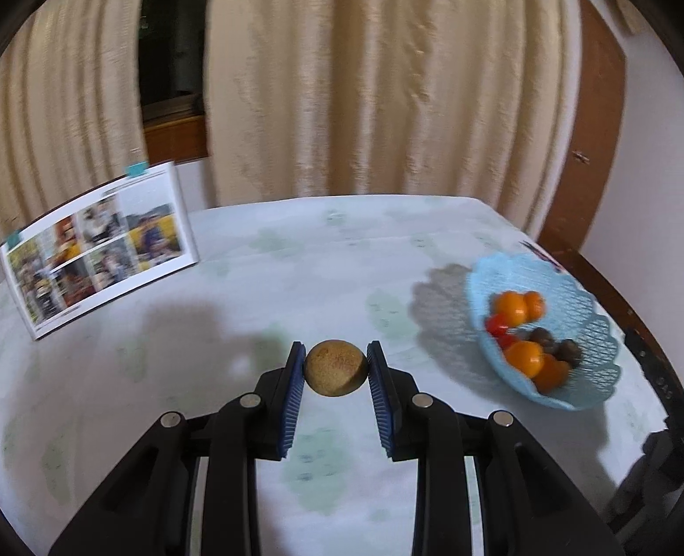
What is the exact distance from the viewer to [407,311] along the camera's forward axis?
0.284m

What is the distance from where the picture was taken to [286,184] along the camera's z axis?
1.961 feet

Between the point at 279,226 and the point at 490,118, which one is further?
the point at 490,118

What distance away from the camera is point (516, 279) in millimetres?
293

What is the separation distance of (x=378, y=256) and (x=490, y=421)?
30.3cm

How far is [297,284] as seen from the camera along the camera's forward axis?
305 mm

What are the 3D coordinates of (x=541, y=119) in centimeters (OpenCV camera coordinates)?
(69.7, -55.1, 62.1)

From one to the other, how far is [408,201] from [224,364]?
417 millimetres

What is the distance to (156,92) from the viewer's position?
0.500 metres

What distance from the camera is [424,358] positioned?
237mm

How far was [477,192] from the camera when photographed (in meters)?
0.822

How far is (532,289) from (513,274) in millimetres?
37

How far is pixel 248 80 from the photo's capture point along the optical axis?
17.62 inches

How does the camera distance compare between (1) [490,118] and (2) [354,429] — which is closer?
(2) [354,429]

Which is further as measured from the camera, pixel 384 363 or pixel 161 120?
pixel 161 120

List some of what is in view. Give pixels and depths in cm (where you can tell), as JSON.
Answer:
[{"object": "table", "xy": [260, 298], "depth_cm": 28.3}, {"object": "photo card", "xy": [98, 250]}, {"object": "cream curtain", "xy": [383, 101], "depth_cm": 58.9}, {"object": "round brown fruit", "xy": [336, 367], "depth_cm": 10.7}, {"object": "light blue basket", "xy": [593, 342]}]

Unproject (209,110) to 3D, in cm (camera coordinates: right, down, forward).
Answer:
(-25.7, -32.9, 40.7)

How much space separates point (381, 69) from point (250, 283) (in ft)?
2.040
